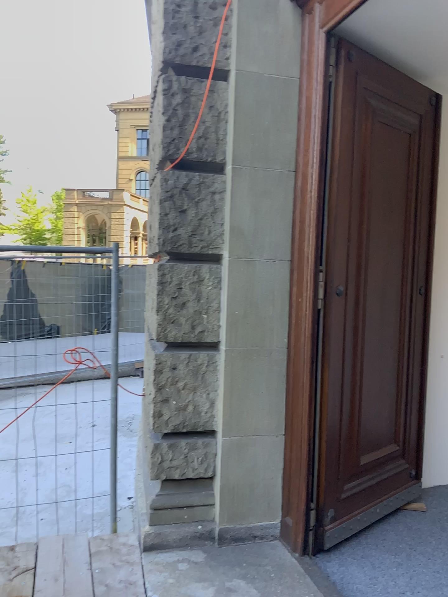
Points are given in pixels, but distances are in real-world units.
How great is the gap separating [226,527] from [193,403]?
2.46ft

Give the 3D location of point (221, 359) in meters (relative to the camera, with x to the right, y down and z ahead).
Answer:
(-0.01, 0.38, 2.82)

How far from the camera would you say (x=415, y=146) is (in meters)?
3.21

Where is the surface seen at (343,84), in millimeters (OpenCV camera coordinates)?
(652, -1132, 2699)

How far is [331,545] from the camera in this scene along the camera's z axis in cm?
287

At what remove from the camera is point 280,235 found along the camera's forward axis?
9.28ft

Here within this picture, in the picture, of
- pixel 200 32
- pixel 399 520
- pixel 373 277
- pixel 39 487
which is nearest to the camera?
pixel 200 32

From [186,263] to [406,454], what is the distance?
202 cm

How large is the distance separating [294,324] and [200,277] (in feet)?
1.95

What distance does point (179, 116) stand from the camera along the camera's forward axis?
2.78 metres

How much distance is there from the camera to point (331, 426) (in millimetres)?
2789

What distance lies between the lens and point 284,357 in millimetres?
2865

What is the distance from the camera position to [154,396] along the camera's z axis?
2.81m

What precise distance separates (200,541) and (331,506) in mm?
774

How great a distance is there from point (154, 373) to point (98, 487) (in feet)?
5.69

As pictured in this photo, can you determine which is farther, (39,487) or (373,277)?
(39,487)

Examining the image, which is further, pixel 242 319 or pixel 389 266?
pixel 389 266

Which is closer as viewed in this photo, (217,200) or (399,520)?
(217,200)

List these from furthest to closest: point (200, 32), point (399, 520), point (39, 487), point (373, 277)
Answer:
point (39, 487)
point (399, 520)
point (373, 277)
point (200, 32)

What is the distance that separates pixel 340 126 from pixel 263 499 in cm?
217

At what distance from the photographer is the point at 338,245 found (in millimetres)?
2770

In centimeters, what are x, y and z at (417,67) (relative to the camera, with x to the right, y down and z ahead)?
(123, -142, 314)

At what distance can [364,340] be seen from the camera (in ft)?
9.68
